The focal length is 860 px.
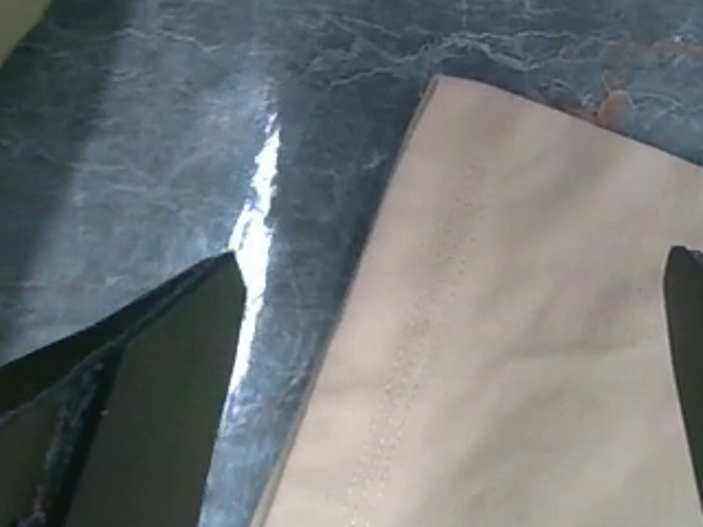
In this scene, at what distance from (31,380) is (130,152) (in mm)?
105

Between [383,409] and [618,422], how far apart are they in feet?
0.178

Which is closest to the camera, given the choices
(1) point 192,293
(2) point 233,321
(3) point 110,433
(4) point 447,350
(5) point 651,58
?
(3) point 110,433

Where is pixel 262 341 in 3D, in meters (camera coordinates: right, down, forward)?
(-0.019, 0.017, 0.201)

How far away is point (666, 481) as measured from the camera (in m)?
0.200

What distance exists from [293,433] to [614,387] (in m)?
0.074

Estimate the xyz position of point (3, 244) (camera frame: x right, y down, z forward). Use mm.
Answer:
(-76, -5, 202)

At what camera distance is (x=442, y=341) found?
197mm

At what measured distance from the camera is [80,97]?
191 mm

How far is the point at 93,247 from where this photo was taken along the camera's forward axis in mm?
199

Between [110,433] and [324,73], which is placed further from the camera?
[324,73]

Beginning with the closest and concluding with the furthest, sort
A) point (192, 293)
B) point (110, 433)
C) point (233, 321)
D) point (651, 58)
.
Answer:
1. point (110, 433)
2. point (192, 293)
3. point (233, 321)
4. point (651, 58)

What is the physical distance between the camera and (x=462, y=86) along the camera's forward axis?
181mm

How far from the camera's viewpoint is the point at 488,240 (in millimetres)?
189

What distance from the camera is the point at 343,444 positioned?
205 mm

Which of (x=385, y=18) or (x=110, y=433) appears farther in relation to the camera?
(x=385, y=18)

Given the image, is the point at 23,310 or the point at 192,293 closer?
the point at 192,293

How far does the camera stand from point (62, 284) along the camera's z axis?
0.203 metres

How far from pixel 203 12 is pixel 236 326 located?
0.238 ft

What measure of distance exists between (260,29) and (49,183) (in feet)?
0.190

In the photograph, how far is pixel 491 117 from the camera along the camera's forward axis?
182 mm

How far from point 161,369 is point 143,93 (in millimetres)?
93

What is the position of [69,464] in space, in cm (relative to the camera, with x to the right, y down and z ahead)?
(-2.7, 1.9, 9.0)
